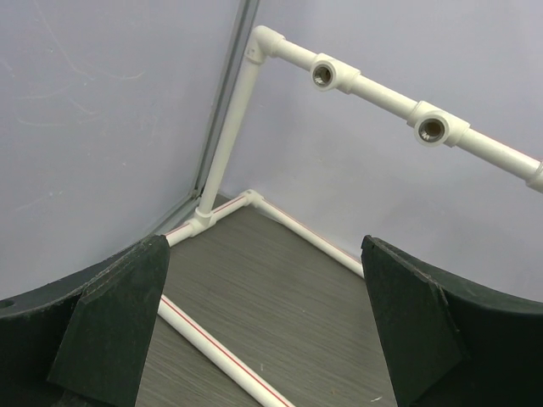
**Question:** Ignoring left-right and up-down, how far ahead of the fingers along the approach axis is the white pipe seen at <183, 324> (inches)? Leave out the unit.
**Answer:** 3.6

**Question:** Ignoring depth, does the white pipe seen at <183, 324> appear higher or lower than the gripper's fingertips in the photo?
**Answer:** lower

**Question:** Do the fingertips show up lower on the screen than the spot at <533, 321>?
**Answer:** no

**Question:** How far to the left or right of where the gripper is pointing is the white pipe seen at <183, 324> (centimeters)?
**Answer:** left 12.2

